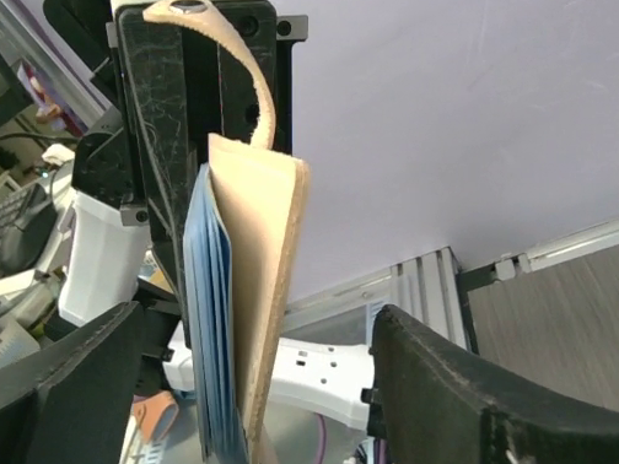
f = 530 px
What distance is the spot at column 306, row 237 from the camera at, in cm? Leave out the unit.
79.4
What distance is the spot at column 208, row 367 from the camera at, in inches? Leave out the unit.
4.3
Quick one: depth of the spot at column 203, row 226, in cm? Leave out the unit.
10.4
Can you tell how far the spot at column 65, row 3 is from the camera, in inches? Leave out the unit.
10.5
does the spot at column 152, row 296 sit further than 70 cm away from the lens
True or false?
False.
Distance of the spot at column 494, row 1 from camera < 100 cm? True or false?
True.
